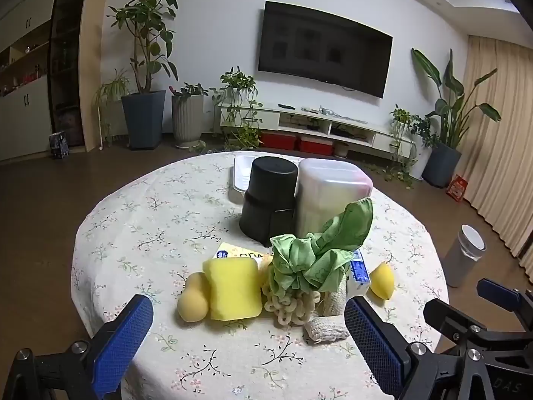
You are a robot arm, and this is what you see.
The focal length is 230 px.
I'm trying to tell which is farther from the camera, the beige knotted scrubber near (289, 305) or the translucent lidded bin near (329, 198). the translucent lidded bin
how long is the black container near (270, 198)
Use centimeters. roughly 13.8 centimeters
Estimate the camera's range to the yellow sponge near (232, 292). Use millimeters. roughly 234 millimeters
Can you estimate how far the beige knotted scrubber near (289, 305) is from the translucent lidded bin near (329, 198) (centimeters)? roughly 15.6 centimeters
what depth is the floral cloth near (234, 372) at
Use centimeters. roughly 20.1 centimeters
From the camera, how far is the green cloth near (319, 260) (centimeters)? roughly 21.5 centimeters
